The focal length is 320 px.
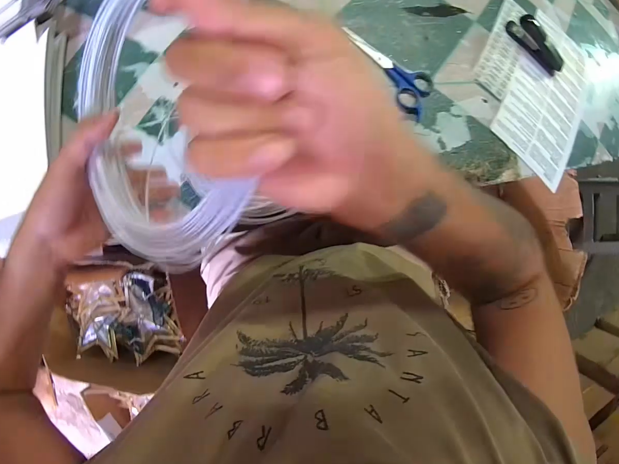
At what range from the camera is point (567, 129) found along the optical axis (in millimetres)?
394

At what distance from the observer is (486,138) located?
1.314 feet

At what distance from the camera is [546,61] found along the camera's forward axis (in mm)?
362

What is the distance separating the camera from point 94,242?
22.3 cm

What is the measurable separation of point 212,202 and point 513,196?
3.753 ft

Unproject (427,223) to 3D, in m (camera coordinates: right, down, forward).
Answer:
(0.072, -0.004, 0.185)

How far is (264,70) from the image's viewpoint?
0.325 ft

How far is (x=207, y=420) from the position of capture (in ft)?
0.61

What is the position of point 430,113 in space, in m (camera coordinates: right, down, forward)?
(0.173, -0.161, 0.400)

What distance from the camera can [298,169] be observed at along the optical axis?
0.14 m

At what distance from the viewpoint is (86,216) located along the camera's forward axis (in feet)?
0.68

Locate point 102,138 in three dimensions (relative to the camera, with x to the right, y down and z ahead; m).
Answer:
(-0.152, -0.065, 0.190)

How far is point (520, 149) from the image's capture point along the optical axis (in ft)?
1.31
